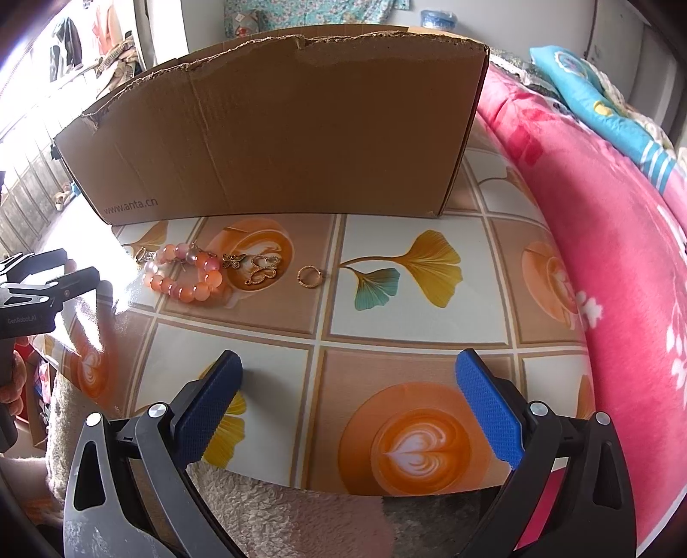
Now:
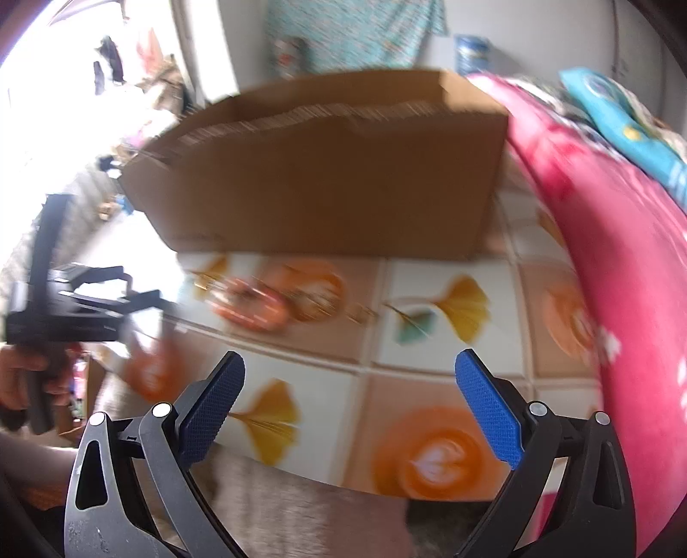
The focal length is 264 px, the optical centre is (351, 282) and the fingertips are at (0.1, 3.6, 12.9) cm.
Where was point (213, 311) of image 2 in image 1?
[147, 286]
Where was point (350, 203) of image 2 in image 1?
[298, 149]
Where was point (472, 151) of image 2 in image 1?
[443, 89]
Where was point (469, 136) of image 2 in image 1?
[440, 71]
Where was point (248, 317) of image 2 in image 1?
[184, 289]
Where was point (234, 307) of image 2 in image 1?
[167, 278]
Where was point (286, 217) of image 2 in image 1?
[225, 171]
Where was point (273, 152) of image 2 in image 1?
[207, 92]
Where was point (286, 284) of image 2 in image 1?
[226, 247]
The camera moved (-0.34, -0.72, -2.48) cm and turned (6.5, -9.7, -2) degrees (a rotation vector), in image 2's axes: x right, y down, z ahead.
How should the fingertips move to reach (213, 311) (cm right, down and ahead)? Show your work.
Same point in image 1: (147, 286)
Lens distortion: too large to triangulate
Estimated depth ≈ 17.3 cm
Right of the camera ≈ -10.0 cm
Down from the camera ≈ 2.1 cm
From the fingertips = (right, down, depth) − fingertips = (-10.0, 2.1, 17.3) − (0.1, 3.6, 12.9) = (-10.1, -1.5, 4.4) cm
Between the fingers? no
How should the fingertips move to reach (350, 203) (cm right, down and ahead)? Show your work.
Same point in image 1: (298, 149)
Lens distortion: too large to triangulate
Estimated depth ≈ 16.6 cm
Right of the camera = (x − centre x) × depth / focal length = (350 − 351) × 16.6 / 264 = -0.1 cm
Down from the camera = (y − centre y) × depth / focal length = (203 − 282) × 16.6 / 264 = -5.0 cm
From the fingertips = (right, down, depth) − fingertips = (-0.1, -5.0, 16.6) − (0.1, 3.6, 12.9) = (-0.2, -8.6, 3.7) cm
Between the fingers? no
